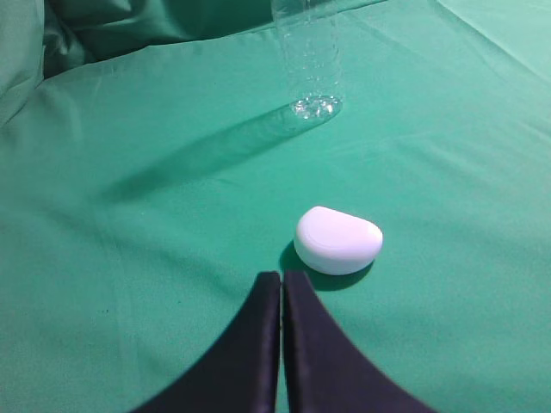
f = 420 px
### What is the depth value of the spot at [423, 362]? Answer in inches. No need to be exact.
roughly 9in

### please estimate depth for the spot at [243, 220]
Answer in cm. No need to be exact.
roughly 35cm

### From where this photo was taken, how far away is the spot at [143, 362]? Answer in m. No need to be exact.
roughly 0.28m

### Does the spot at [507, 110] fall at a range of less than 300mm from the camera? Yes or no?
no

